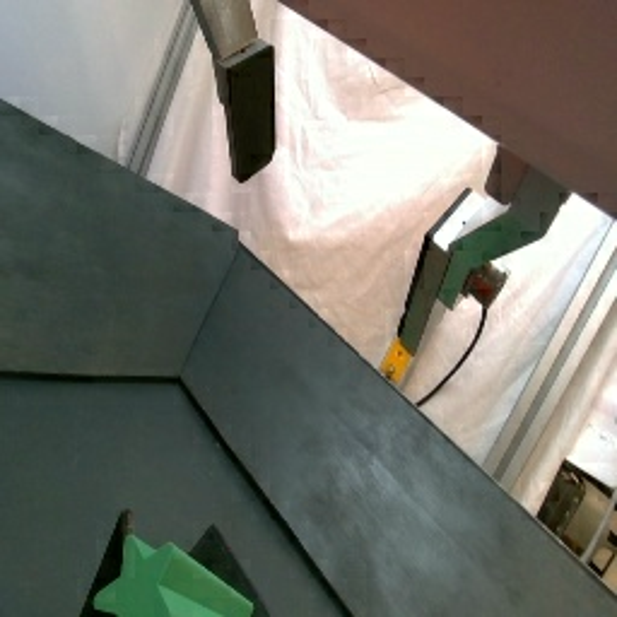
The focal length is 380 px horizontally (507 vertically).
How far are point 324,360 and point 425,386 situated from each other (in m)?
0.17

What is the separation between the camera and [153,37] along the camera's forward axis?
0.94 m

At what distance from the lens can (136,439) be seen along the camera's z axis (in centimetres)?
39.4

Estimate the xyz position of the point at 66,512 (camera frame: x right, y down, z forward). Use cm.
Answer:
(-18.1, 11.7, 28.8)

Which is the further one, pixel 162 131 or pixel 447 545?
pixel 162 131

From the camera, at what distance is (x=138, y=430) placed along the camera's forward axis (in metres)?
0.41

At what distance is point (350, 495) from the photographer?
433mm

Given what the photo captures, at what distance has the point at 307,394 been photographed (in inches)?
19.91

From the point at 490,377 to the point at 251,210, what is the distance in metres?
0.48

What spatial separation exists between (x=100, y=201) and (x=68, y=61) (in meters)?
0.58

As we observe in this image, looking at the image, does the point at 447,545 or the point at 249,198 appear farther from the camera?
the point at 249,198

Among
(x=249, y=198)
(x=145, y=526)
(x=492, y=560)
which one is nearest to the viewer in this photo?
(x=145, y=526)

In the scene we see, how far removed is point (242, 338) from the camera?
55.4 cm

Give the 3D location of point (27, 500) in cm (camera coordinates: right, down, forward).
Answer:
(-20.4, 10.6, 27.8)

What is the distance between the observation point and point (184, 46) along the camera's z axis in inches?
36.39

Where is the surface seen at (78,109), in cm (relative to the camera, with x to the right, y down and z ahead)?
(-53.0, -35.9, 88.8)

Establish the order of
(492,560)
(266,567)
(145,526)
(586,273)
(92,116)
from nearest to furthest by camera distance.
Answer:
(145,526) → (266,567) → (492,560) → (586,273) → (92,116)

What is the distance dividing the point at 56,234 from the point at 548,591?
1.915 feet

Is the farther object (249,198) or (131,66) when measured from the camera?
(131,66)

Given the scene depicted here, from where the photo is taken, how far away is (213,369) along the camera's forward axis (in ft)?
1.73

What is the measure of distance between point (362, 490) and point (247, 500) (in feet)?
0.44

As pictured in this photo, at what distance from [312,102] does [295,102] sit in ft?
0.12

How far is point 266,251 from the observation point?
0.72m
